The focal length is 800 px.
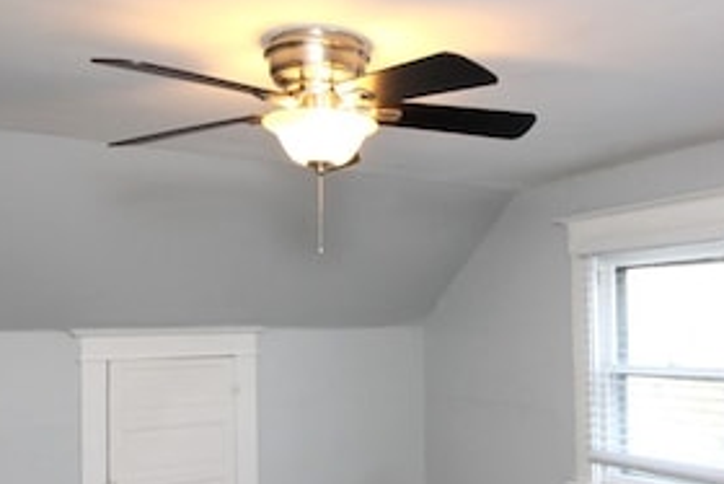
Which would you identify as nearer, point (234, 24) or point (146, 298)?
point (234, 24)

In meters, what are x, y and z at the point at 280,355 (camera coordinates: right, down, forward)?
(-0.44, 0.64, 4.50)

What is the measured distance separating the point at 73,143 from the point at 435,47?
164 cm

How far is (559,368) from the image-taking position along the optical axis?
3.83m

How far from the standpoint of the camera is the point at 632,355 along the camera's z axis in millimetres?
3566

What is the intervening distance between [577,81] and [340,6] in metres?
0.87

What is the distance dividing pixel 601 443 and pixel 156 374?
7.34ft

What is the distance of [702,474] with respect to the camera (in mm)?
3105

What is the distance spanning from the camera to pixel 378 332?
4802mm

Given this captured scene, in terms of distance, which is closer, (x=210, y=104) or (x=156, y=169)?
(x=210, y=104)

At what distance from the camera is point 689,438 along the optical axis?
3.25 m

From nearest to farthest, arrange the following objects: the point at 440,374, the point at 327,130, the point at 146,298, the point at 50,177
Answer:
the point at 327,130, the point at 50,177, the point at 146,298, the point at 440,374

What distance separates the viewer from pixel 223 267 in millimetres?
3957

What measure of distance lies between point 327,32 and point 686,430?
7.69ft

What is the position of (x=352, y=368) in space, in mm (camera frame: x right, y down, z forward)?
(-41, 755, 4700)

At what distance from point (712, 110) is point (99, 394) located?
304cm

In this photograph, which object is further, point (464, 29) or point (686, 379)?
point (686, 379)

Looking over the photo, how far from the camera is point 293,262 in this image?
4074mm

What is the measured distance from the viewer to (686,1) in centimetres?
182

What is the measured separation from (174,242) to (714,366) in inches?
95.6

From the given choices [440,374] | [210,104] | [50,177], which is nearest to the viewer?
[210,104]

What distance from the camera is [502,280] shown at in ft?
13.9

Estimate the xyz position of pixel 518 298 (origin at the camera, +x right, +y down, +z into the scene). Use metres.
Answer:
(0.83, 0.30, 4.13)
